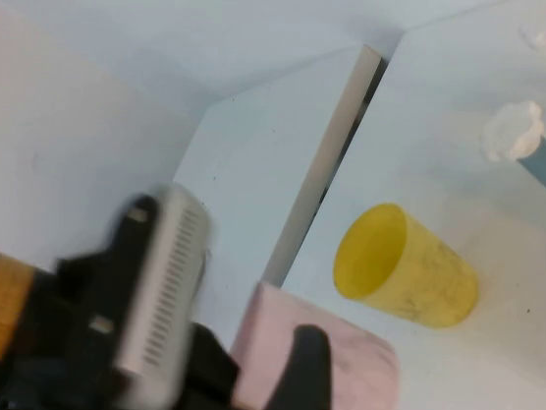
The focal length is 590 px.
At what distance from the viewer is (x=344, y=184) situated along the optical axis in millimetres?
689

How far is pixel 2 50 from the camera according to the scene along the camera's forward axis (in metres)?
1.43

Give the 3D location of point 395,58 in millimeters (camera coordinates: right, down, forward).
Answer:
(147, -176, 722)

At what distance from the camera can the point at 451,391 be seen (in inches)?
16.86

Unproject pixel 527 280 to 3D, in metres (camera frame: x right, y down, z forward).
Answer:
(0.177, 0.053, 0.420)

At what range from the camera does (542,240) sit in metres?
0.43

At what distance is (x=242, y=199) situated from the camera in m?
0.94

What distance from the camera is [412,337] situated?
0.48 meters

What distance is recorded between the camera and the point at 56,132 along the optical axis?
4.941 ft

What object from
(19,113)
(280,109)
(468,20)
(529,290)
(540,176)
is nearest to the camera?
(540,176)

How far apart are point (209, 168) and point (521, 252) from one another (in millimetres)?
768

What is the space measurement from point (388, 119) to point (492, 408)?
1.186 ft

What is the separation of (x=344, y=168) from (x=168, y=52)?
0.63m

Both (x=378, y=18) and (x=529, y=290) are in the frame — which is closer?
(x=529, y=290)

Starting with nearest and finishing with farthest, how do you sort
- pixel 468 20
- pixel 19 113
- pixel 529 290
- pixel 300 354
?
pixel 300 354, pixel 529 290, pixel 468 20, pixel 19 113

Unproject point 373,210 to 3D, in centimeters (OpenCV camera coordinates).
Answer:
(7.8, 0.5, 46.0)

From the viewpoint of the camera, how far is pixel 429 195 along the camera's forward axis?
554mm

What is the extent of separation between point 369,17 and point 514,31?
0.711 feet

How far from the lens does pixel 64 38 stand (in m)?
1.43

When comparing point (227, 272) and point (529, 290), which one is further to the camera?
point (227, 272)

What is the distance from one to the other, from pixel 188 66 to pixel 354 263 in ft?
2.83

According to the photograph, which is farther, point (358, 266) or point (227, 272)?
point (227, 272)

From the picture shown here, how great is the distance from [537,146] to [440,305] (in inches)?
7.37
